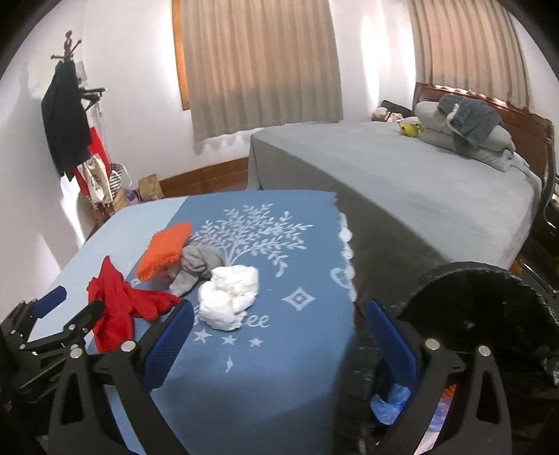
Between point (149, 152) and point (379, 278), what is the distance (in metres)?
2.197

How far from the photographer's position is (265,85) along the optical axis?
1720 millimetres

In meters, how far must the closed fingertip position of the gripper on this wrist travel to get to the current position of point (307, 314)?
0.092

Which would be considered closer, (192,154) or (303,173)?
(303,173)

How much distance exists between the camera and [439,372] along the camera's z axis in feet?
0.154

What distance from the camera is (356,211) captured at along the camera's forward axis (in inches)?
23.99

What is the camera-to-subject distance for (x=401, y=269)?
18.60 inches

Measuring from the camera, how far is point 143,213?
1.469 feet

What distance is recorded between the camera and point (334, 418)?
11.6cm

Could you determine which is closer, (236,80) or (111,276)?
(111,276)

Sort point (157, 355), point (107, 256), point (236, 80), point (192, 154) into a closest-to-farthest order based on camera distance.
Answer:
1. point (157, 355)
2. point (107, 256)
3. point (236, 80)
4. point (192, 154)

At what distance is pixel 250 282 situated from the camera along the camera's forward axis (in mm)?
223

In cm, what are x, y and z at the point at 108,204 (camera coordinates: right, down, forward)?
(-129.7, -25.3, 122.4)

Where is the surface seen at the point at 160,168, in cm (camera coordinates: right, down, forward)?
(-123.0, -71.0, 186.7)

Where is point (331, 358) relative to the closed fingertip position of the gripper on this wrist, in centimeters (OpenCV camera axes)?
(4.4, 6.9, 3.5)

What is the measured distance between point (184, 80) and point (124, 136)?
2.616ft

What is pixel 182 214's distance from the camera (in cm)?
41.3

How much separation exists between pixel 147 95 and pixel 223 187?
4.202 feet

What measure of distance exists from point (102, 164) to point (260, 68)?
164.6cm

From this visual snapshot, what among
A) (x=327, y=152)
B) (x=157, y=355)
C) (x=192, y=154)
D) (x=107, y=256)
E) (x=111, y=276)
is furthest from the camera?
(x=192, y=154)

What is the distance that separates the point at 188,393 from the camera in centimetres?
14.1

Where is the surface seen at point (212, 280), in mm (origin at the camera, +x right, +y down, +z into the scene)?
(-70, 43, 210)

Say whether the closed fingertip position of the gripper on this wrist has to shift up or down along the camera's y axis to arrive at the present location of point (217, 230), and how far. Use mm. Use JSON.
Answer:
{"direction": "up", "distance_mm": 50}

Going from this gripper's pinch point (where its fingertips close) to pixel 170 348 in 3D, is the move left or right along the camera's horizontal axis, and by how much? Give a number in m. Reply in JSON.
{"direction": "left", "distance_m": 0.051}

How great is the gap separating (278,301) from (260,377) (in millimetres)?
87

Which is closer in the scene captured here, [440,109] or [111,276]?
[111,276]
